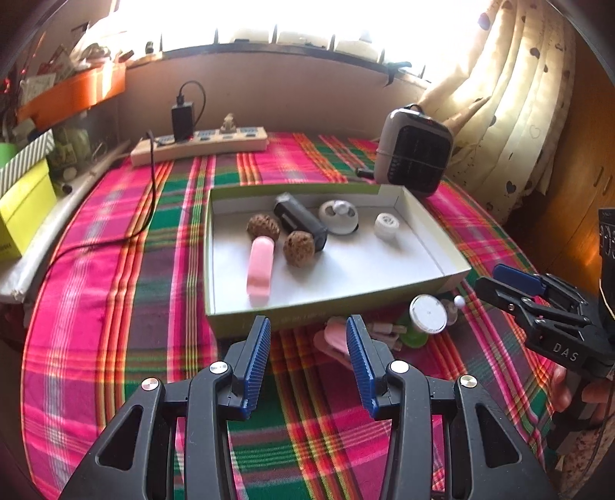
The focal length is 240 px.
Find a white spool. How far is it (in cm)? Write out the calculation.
Position in the image: (386, 225)
Endpoints: (375, 220), (397, 232)
Apparent size = √((397 - 375)² + (232 - 220)²) = 25 px
Real size ≈ 2.7 cm
Distance = focal length · real size / apparent size = 240 · 2.7 / 25 = 25.9 cm
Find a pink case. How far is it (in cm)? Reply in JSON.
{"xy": [260, 265], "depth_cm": 17.4}
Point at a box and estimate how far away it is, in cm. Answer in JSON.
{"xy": [442, 265], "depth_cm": 23.7}
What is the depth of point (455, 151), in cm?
55.9
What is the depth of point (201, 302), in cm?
17.2
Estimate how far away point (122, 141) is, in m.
0.40
